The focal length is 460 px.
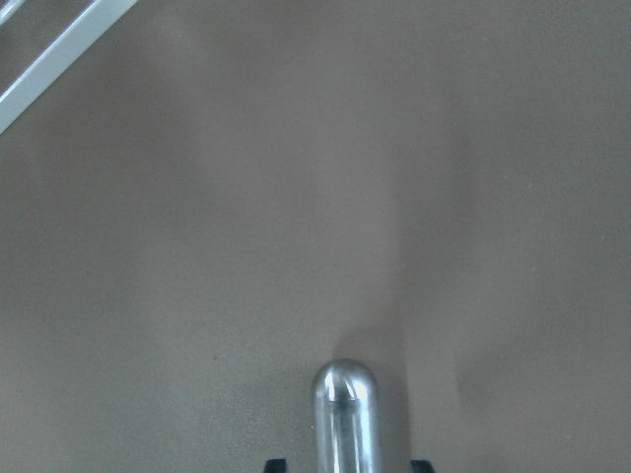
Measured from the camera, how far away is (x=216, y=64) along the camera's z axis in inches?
9.87

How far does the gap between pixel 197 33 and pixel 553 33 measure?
18.1 cm

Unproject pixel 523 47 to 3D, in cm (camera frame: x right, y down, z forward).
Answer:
(9.8, -9.0, 21.6)

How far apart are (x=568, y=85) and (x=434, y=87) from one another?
6.1 centimetres

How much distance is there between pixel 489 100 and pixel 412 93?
37 millimetres

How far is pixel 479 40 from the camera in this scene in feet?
0.722

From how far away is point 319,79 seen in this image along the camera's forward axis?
23.8 centimetres

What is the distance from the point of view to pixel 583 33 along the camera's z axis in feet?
0.689

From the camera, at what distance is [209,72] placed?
25.2cm

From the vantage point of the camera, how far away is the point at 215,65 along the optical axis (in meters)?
0.251

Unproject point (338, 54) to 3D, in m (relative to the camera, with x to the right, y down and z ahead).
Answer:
(0.012, -0.095, 0.235)

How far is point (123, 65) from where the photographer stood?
0.262 metres

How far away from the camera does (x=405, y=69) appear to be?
0.228m

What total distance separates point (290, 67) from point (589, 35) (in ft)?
0.468

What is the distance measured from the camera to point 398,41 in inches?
9.00

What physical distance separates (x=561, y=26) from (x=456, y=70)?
0.163 ft

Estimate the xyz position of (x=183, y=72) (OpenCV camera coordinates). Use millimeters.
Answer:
(-73, -93, 255)

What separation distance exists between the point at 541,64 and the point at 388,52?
7.2 centimetres
